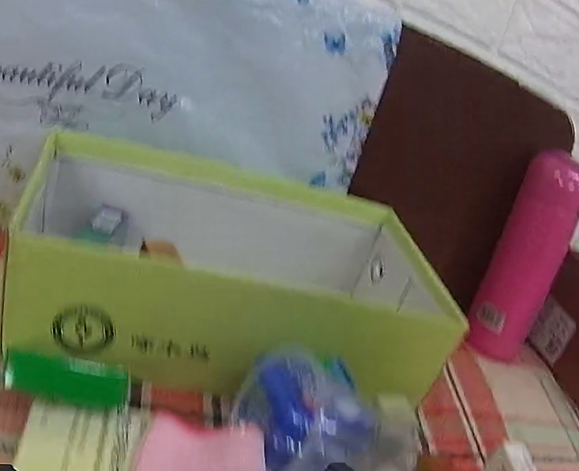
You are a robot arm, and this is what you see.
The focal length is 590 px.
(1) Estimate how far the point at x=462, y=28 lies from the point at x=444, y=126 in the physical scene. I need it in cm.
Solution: 8.9 centimeters.
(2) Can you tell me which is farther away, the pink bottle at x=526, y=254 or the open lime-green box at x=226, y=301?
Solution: The pink bottle.
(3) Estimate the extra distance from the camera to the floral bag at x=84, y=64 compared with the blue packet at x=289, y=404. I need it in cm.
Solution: 11.3 centimeters.
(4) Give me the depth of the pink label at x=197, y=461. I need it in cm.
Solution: 25.4 centimeters.
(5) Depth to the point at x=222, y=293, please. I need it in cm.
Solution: 30.9 centimeters.
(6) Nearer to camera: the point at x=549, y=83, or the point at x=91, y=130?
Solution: The point at x=91, y=130.
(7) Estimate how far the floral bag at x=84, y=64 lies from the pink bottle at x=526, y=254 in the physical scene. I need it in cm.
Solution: 40.2 centimeters.
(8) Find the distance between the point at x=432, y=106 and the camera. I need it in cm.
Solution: 48.1 centimeters.
